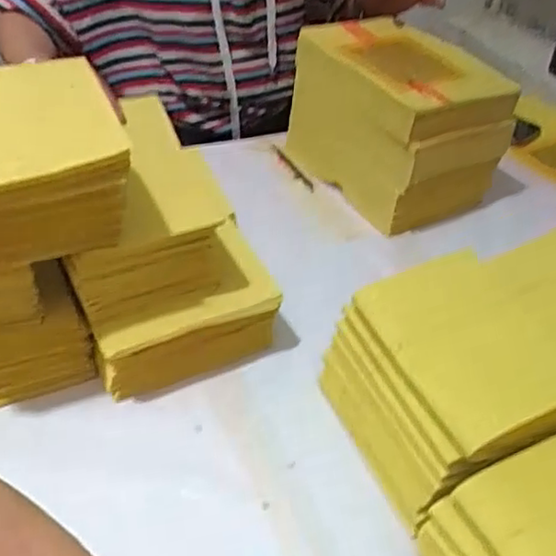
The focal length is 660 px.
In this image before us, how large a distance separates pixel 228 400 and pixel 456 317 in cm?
20.9

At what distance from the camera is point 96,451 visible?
524 mm

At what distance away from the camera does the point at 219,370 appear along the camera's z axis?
61.3 centimetres

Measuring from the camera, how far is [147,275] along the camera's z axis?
1.789 feet

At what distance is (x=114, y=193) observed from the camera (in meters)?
0.476

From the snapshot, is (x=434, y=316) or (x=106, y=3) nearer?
(x=434, y=316)

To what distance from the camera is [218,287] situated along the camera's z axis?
1.961 ft

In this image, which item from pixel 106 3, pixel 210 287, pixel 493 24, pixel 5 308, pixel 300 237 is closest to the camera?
pixel 5 308

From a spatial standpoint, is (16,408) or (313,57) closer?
(16,408)

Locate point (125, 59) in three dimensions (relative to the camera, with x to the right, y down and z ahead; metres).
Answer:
(-0.238, -0.340, 1.033)

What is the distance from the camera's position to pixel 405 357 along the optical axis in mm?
504

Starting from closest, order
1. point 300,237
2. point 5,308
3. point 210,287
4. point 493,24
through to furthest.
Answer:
point 5,308 < point 210,287 < point 300,237 < point 493,24

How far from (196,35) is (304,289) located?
20.20 inches

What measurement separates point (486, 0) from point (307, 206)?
0.780 meters

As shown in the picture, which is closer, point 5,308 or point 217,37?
point 5,308

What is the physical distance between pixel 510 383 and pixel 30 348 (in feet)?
1.279

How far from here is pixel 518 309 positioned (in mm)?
554

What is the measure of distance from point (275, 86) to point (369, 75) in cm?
33.9

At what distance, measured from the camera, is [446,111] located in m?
0.725

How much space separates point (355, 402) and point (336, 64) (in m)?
0.449

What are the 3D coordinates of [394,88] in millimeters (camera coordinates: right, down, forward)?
(131, -213, 749)

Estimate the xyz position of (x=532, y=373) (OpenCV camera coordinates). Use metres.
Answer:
(0.204, 0.077, 0.533)

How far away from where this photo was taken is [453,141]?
0.755 meters
